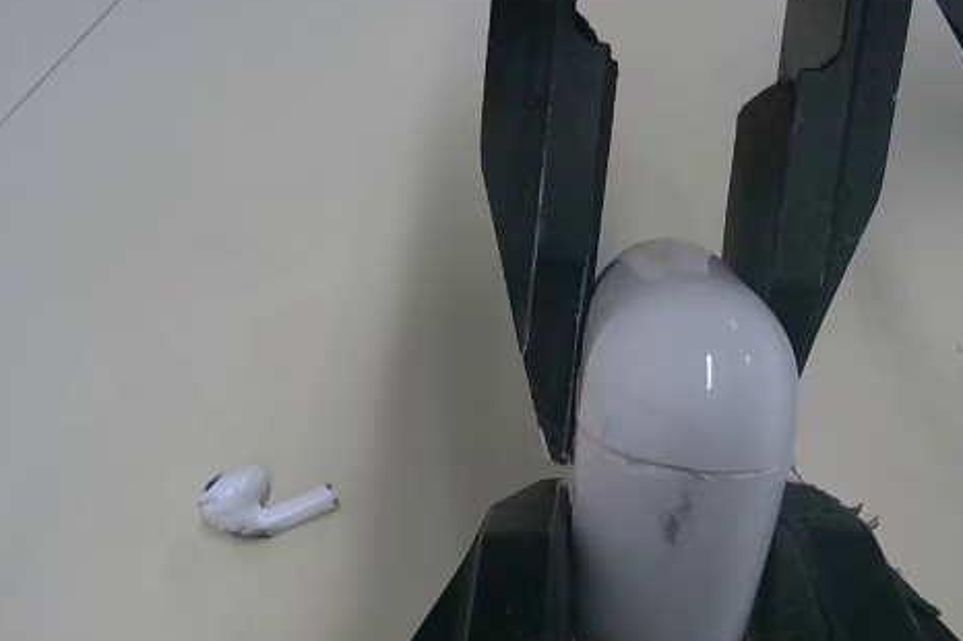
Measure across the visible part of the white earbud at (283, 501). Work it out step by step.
Actual span ≈ 3.2 cm
Endpoints: (199, 501), (337, 501)
Span in the image = 337 − 199 = 138 px
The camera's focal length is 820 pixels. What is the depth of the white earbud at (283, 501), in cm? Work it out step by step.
Depth = focal length × actual span ÷ span in the image = 820 × 3.2 ÷ 138 = 19.0 cm
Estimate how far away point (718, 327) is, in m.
0.072
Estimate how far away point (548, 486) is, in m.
0.085
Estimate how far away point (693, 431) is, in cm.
6.8
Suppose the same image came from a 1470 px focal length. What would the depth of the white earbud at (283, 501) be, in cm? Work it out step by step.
Depth = focal length × actual span ÷ span in the image = 1470 × 3.2 ÷ 138 = 34.1 cm
